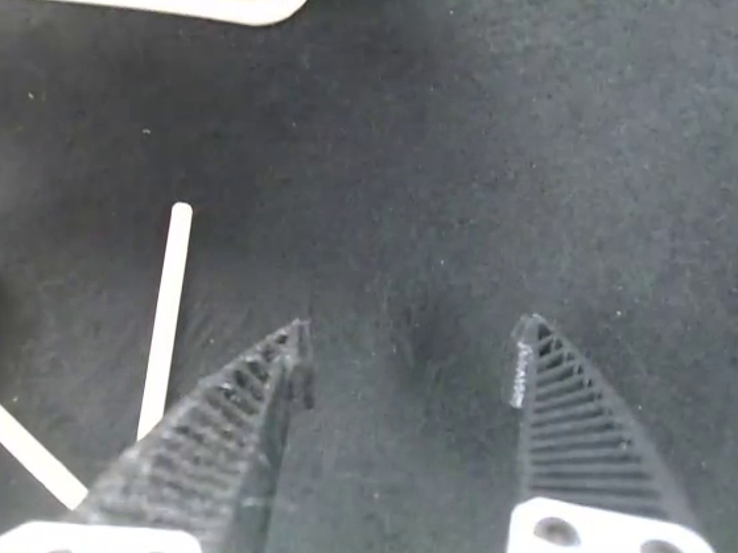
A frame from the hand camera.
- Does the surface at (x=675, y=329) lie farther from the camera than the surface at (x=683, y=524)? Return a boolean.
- true
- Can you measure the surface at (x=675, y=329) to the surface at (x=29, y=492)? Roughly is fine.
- The 3D distance between the surface at (x=675, y=329) and the surface at (x=29, y=492) comes to 185 millimetres.
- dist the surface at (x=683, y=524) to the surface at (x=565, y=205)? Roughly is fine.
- In the real scene, the surface at (x=683, y=524) and the surface at (x=565, y=205) are separated by 112 millimetres, point to point.
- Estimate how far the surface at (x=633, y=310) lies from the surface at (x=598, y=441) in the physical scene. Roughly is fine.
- Measured point to point, the surface at (x=598, y=441) and the surface at (x=633, y=310) are 91 millimetres apart.
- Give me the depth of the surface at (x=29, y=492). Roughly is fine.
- In camera coordinates, the surface at (x=29, y=492) has a depth of 161 millimetres.
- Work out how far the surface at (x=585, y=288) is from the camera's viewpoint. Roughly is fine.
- The surface at (x=585, y=288) has a depth from the camera of 175 millimetres.
